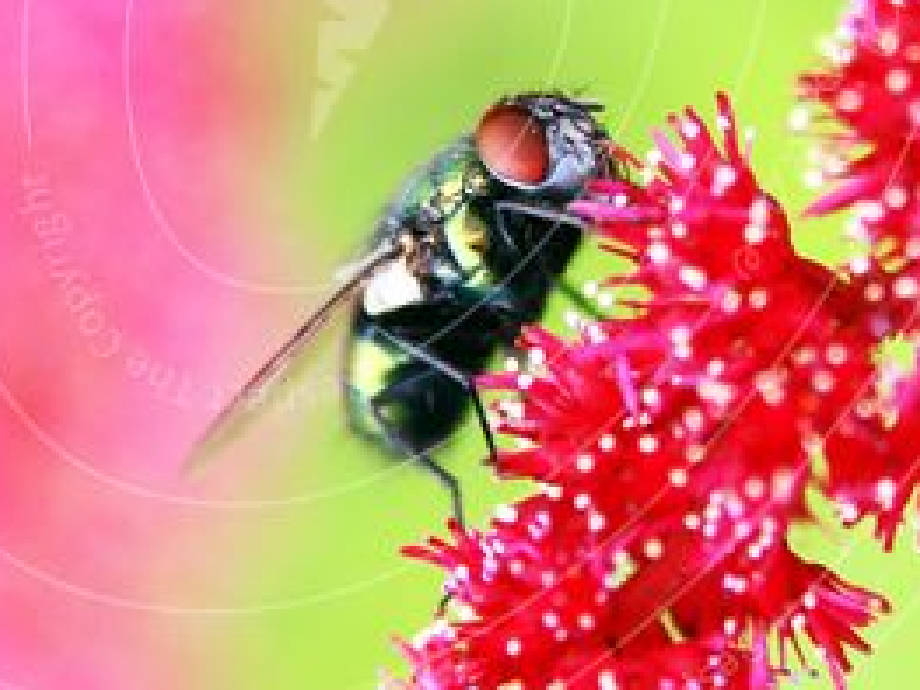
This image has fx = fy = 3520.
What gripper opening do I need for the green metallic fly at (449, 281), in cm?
around 0.4 centimeters
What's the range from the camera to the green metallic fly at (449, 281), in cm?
around 6.9 centimeters
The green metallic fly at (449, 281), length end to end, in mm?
around 10 millimeters
